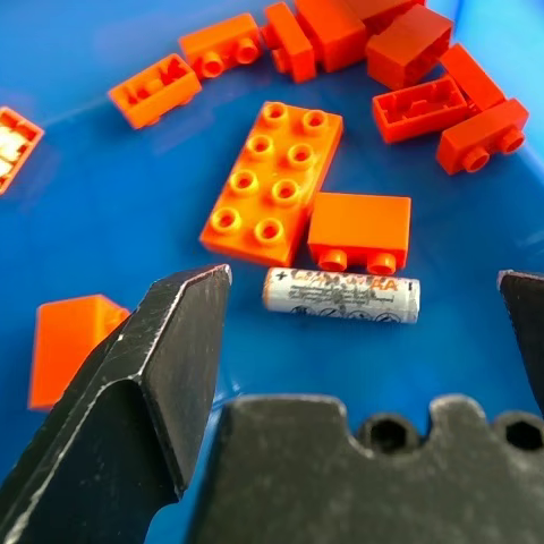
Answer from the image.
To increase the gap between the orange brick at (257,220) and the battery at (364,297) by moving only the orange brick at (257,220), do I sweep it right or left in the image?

Left.

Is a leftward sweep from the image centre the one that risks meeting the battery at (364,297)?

No.

